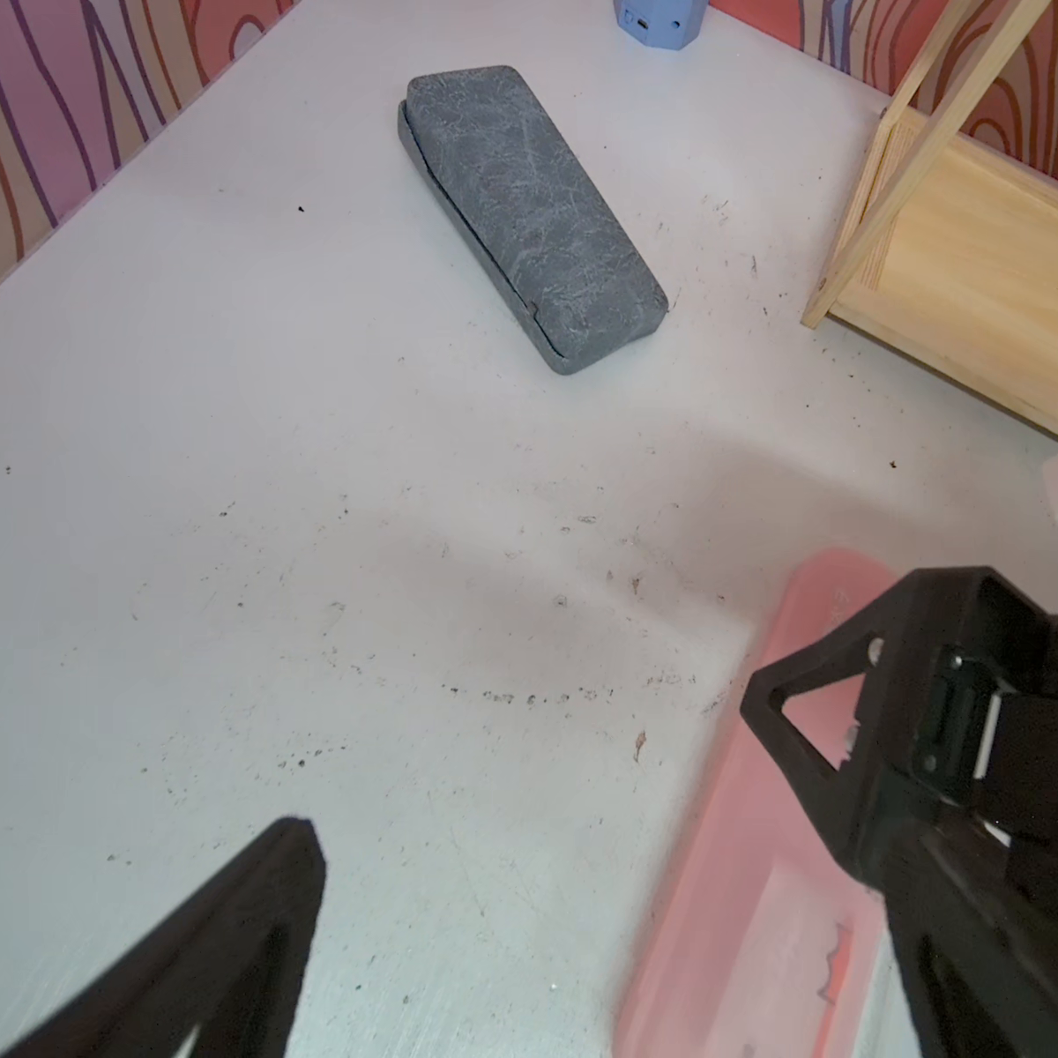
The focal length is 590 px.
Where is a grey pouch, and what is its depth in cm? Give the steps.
Location: (514, 189)
Opposite edges: (438, 73), (618, 347)
Size in the image = sqrt((618 - 438)^2 + (347 - 73)^2) = 328 px
Physical size: about 16.3 cm
Depth = focal length * physical size / size in the image = 590 * 16.3 / 328 = 29.3 cm
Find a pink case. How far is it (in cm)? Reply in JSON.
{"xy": [756, 967], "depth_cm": 21.8}
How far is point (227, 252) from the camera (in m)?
0.281
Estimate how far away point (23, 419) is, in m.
0.237
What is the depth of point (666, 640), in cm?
25.7
